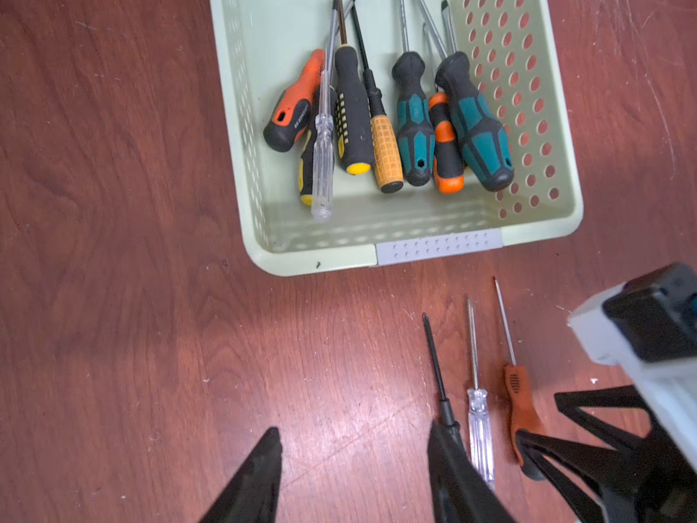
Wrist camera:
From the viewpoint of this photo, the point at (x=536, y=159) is 21.3 centimetres away.
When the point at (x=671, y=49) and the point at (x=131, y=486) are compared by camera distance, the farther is the point at (x=671, y=49).
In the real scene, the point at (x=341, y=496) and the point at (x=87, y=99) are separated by 32.6 centimetres, point to point.
